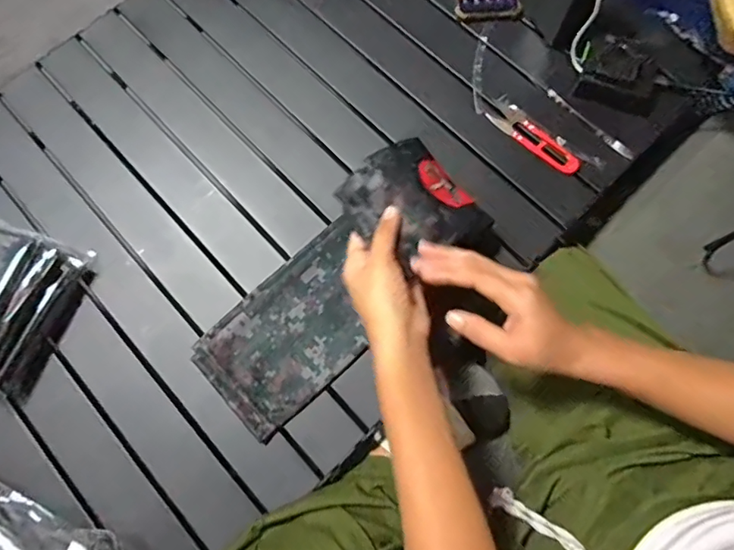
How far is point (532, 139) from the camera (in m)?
0.566
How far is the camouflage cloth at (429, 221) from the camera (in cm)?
47.3
